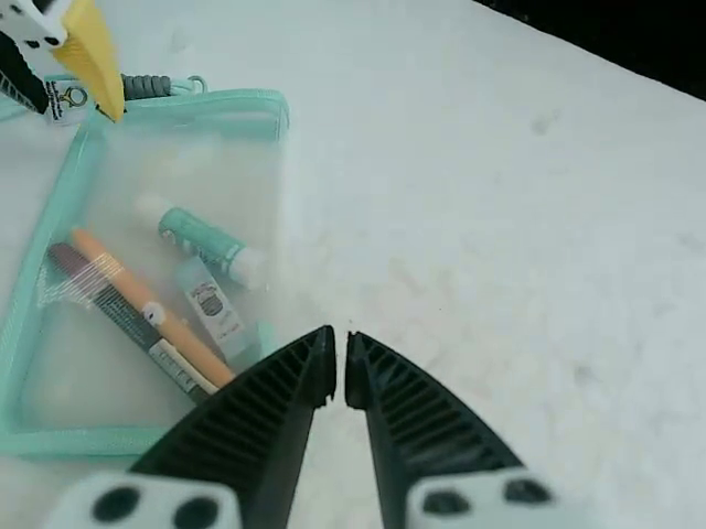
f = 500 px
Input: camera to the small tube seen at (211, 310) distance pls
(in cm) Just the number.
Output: 25.3
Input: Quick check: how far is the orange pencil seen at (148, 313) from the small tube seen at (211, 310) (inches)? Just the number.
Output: 1.2
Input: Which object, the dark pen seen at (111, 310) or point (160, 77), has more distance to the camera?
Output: point (160, 77)
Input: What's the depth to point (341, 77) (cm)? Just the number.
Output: 34.8
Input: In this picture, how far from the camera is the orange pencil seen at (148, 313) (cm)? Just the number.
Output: 23.8
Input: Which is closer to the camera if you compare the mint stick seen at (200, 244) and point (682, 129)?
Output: mint stick seen at (200, 244)
